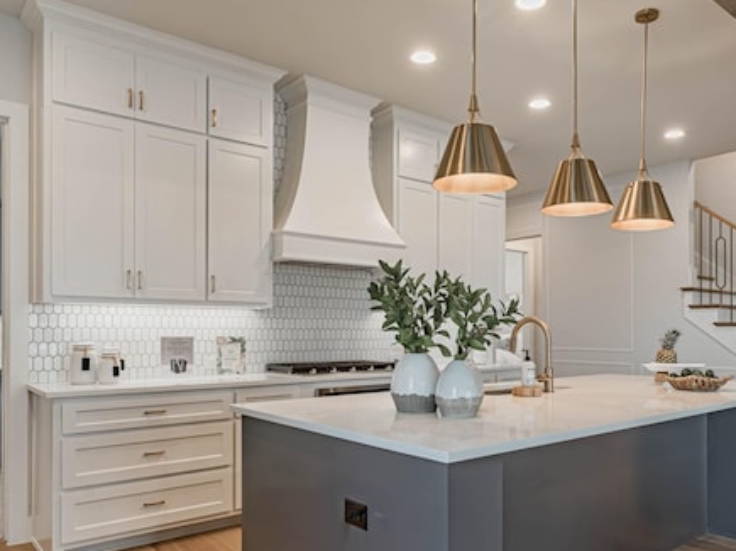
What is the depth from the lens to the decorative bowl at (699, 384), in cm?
306.1
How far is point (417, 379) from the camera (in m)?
2.17
